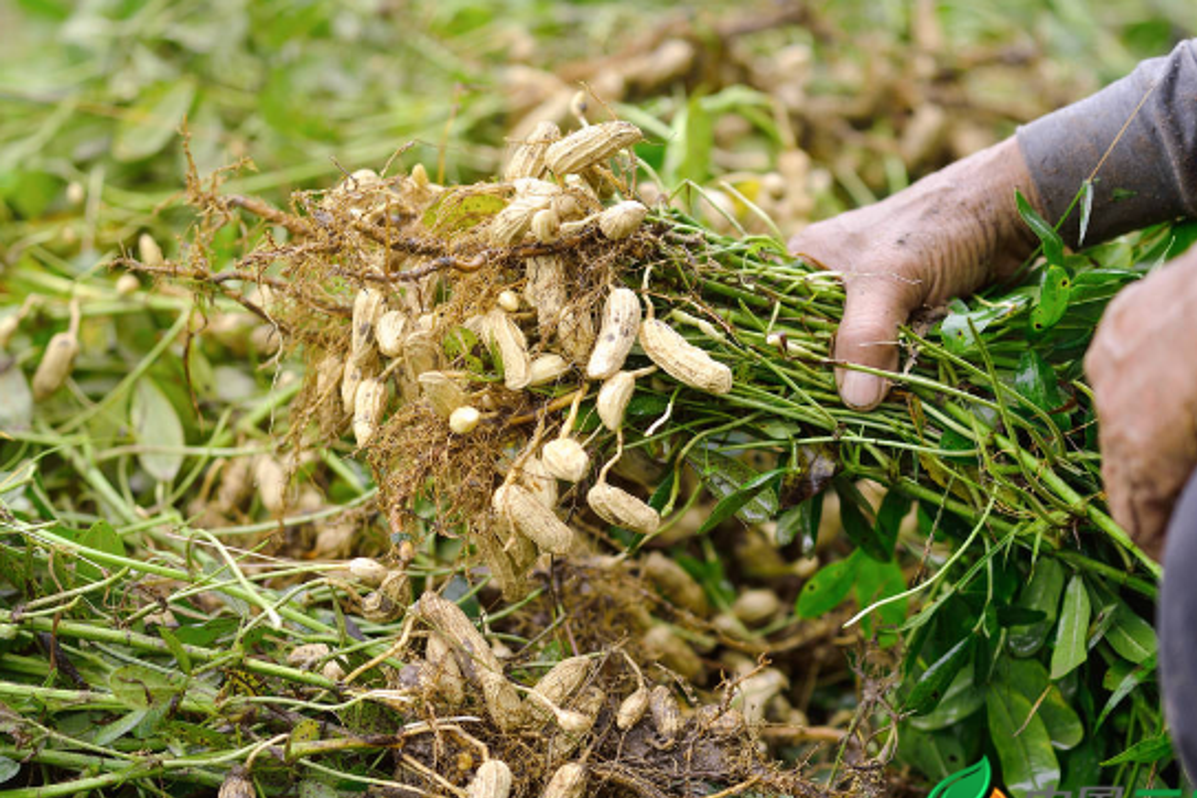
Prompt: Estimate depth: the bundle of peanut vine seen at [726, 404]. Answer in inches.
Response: 26

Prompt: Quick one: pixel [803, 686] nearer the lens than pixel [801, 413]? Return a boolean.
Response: False

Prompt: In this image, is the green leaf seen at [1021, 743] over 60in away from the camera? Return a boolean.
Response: False

